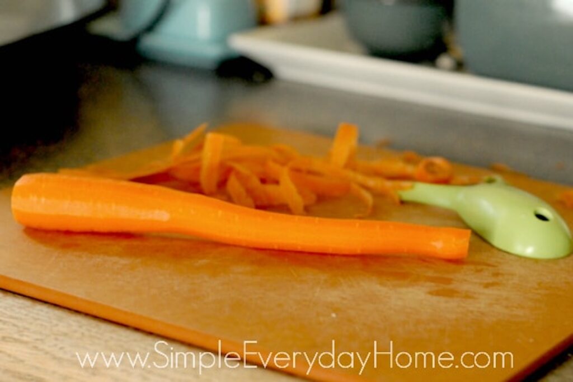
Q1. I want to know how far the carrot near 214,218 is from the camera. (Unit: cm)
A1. 53.3 cm

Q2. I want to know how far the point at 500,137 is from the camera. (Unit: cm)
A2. 72.8 cm

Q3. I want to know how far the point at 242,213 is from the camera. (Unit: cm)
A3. 53.4 cm

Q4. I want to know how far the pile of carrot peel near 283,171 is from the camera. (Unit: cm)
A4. 58.5 cm

